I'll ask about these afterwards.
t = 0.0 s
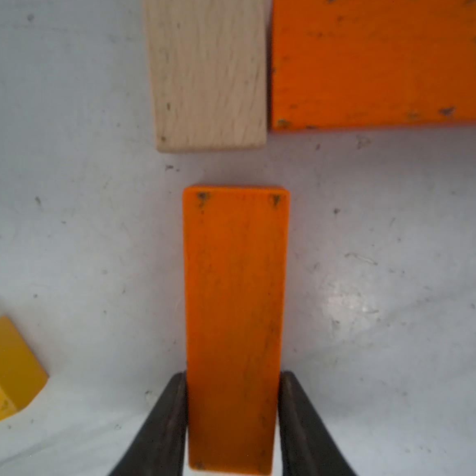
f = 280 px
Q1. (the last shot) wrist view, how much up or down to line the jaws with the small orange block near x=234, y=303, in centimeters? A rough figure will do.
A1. 4 cm up in the tool frame.

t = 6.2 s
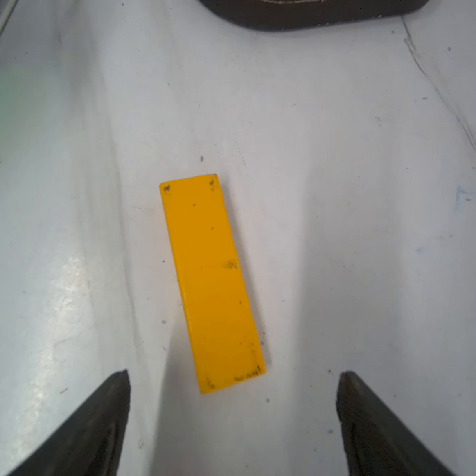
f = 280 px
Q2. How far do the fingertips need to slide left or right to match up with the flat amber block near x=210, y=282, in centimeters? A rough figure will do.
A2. 1 cm to the left to line up with the flat amber block near x=210, y=282.

